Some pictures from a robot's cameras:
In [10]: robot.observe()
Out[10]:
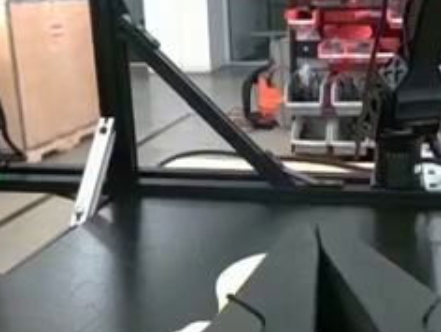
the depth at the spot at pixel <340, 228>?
About 66.9 cm
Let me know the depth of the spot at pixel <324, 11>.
About 245.6 cm
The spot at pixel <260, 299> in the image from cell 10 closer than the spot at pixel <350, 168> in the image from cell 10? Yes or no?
Yes
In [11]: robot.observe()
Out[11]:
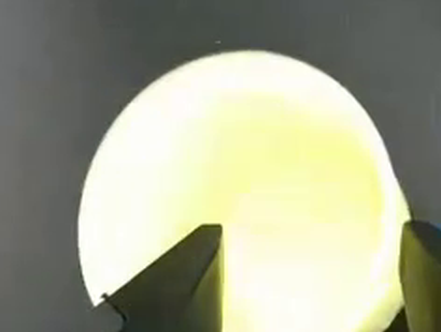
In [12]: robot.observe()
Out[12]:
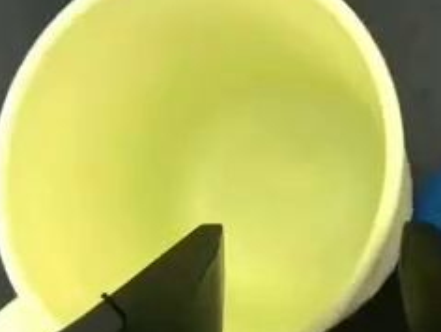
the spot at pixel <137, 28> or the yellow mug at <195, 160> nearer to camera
The spot at pixel <137, 28>
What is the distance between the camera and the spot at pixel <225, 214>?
About 17.9 cm
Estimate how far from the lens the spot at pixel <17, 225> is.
About 12.7 cm
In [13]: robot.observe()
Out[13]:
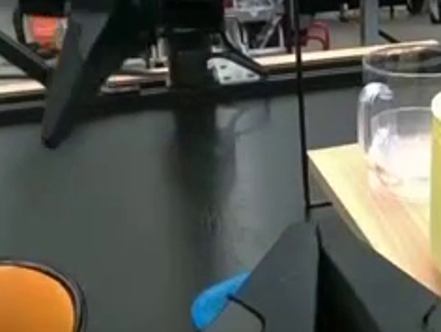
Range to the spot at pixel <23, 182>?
About 58.2 cm
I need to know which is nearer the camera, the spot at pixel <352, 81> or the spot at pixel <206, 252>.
The spot at pixel <206, 252>
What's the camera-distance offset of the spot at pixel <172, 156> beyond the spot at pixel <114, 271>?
About 17.1 cm
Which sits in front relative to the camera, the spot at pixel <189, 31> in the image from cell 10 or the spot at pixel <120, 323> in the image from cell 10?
The spot at pixel <120, 323> in the image from cell 10
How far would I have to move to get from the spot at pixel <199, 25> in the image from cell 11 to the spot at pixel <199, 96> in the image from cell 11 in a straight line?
About 13.0 cm
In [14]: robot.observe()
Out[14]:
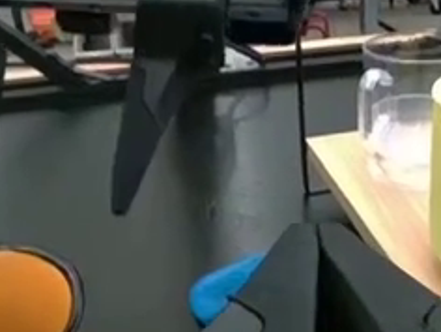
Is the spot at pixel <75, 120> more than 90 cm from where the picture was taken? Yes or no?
No
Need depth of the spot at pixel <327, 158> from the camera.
About 43.4 cm
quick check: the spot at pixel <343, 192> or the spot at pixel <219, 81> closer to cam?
The spot at pixel <343, 192>
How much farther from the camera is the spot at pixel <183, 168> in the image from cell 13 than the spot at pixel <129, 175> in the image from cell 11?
41.4 cm
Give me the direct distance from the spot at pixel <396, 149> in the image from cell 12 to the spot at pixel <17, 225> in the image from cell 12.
About 7.7 cm
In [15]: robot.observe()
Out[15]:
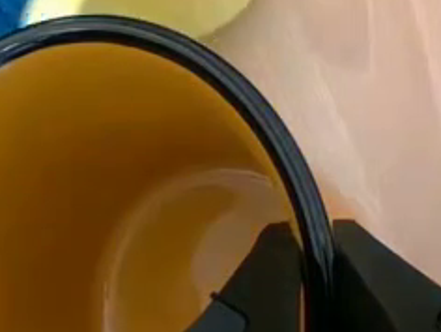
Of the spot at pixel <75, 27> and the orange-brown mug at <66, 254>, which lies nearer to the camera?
The spot at pixel <75, 27>
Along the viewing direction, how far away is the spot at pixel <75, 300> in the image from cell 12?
About 12.9 cm
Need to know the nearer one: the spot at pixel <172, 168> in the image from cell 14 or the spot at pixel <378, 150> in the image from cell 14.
The spot at pixel <378, 150> in the image from cell 14
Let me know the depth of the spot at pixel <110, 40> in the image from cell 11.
About 30.4 cm
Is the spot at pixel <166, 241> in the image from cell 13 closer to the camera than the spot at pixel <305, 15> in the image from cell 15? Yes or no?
No
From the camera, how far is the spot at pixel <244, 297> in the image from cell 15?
About 7.4 cm
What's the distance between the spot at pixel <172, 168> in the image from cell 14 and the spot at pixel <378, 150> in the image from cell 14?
About 22.4 cm
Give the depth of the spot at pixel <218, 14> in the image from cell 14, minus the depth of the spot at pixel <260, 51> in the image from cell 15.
-3.5 cm
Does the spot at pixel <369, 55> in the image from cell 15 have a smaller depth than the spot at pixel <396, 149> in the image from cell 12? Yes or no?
No
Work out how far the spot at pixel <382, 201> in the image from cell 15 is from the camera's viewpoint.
About 22.2 cm
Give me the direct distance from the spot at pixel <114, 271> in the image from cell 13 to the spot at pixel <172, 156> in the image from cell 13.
About 19.2 cm
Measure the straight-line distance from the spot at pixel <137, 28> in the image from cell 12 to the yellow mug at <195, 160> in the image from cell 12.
About 4.9 cm
